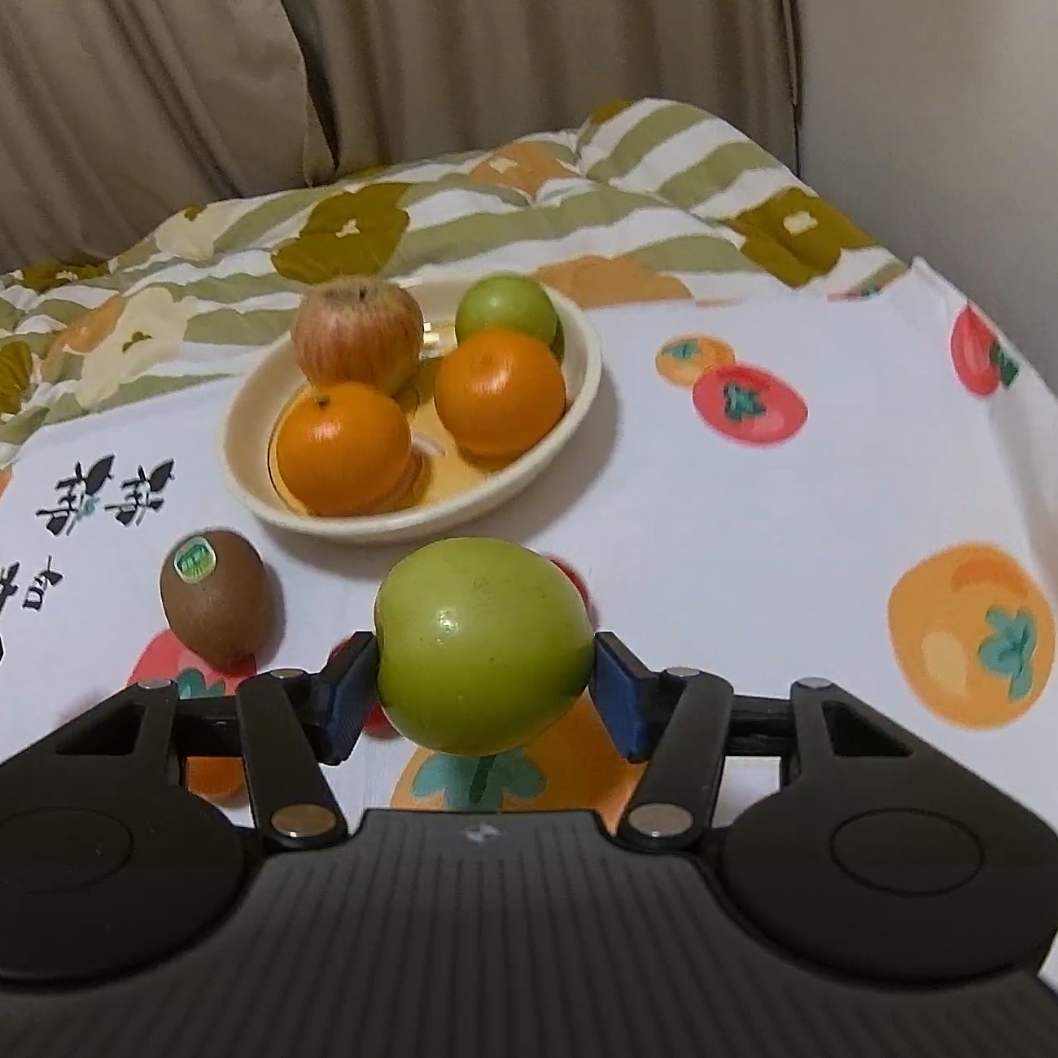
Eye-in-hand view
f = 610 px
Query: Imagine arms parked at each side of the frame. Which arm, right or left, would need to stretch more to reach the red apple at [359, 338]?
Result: right
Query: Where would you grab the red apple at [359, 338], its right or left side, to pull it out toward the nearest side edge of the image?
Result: left
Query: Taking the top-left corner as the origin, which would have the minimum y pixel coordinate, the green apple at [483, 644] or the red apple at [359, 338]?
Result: the red apple
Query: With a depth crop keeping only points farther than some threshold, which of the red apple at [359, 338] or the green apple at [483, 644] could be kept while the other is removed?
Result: the red apple
